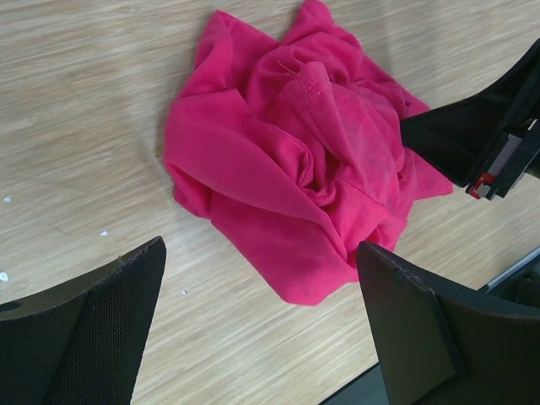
Q: how far forward along the gripper's pointing direction is the pink cloth located at (x=285, y=152) relative to the finger tips
A: 2 in
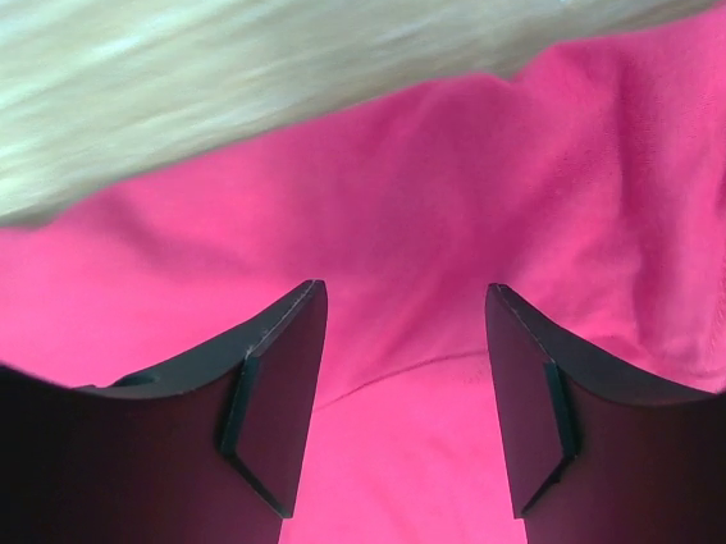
Q: how far forward along the gripper's pointing direction is the pink cloth located at (x=621, y=182) relative to the finger tips
A: 1 in
